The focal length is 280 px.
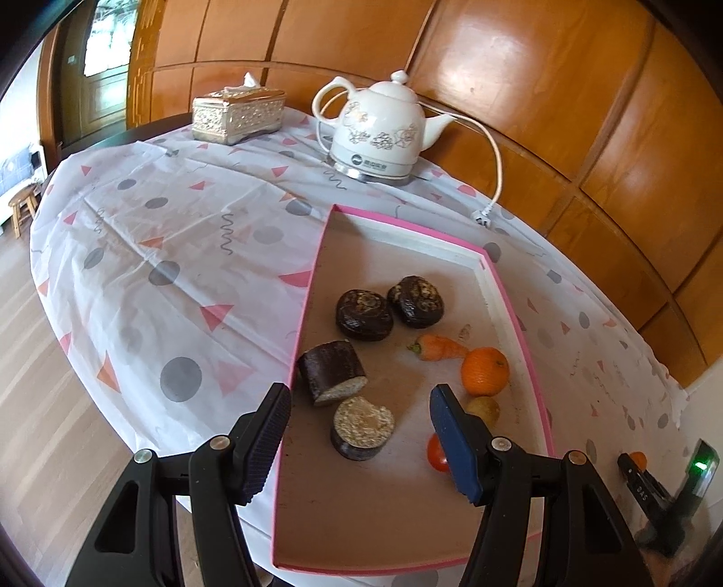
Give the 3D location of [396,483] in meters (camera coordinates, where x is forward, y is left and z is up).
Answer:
(0.143, -0.022, -0.101)

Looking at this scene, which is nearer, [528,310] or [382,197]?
[528,310]

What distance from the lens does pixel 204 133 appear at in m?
0.381

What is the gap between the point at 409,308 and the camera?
0.213 m

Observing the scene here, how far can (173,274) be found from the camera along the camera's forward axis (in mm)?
191

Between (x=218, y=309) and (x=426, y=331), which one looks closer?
(x=218, y=309)

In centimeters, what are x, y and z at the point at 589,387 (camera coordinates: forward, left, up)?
(26.4, -30.6, -9.7)

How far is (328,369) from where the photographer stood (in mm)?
145

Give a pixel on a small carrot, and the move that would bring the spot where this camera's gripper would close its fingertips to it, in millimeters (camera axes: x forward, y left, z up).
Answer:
(441,349), offset (64, -60, 9)

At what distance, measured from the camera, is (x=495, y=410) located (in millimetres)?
167

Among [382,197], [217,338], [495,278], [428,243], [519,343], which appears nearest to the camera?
[217,338]

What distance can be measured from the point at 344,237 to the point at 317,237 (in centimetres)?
2.7

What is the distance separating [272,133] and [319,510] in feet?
2.002

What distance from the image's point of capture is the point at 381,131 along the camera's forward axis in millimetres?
341

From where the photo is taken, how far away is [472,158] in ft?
1.434

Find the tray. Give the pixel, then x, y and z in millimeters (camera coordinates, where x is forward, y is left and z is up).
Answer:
(407,519), at (129, -28, -121)

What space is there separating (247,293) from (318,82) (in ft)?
1.884

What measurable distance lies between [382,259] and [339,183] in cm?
16.2

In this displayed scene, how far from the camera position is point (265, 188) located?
0.981 feet
